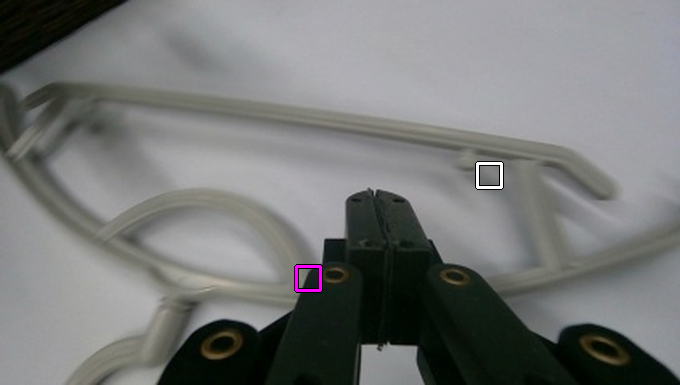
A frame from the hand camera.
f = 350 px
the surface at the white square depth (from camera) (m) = 0.176
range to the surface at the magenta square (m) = 0.074
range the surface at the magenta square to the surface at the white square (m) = 0.134
